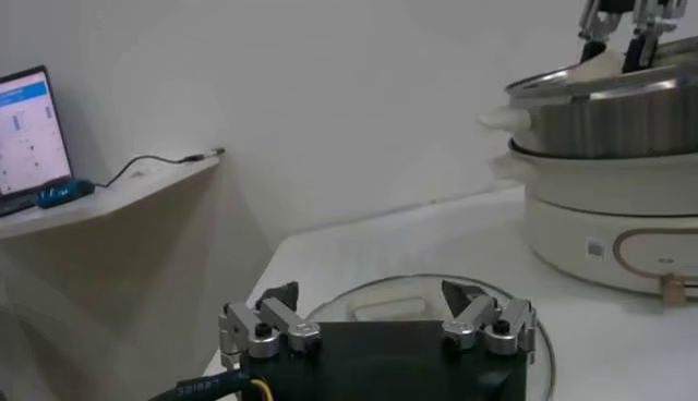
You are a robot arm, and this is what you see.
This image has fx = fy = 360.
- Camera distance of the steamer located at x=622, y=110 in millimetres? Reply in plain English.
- Approximately 304 mm.
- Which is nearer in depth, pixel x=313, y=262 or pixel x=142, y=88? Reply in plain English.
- Going with pixel x=313, y=262.
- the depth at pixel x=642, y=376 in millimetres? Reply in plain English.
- Close to 273 mm.
